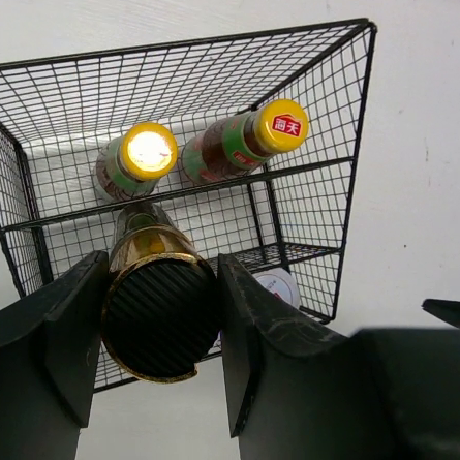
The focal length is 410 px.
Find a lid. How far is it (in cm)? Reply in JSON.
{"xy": [149, 149], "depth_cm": 23.2}
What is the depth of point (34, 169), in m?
0.427
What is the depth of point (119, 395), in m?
0.448
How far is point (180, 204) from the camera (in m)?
0.465
